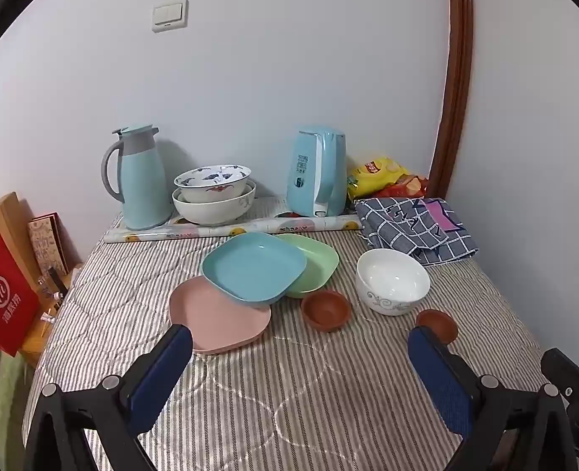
(1) If I'm looking through this camera, how far away is the spot at pixel [369, 98]? Tell me briefly.
Solution: About 61.6 cm from the camera.
(2) Is the spot at pixel [329, 190] or the spot at pixel [151, 294] the nearer one? Tell me briefly.
Solution: The spot at pixel [151, 294], it seems.
(3) Camera distance of the spot at pixel [167, 380]? Tell me briefly.
Solution: The camera is 7.6 cm from the spot at pixel [167, 380].
(4) Compute the depth of the spot at pixel [266, 442] in camera coordinates. Tell me briefly.
Solution: The spot at pixel [266, 442] sits about 21.4 cm away.
(5) What distance is the spot at pixel [331, 184] from the camera at? Tell me briefly.
Solution: Somewhere near 50.6 cm.
(6) What is the Euclidean distance between the spot at pixel [151, 294] and the spot at pixel [331, 184]? Tell me briefly.
Solution: I get 39.7 cm.
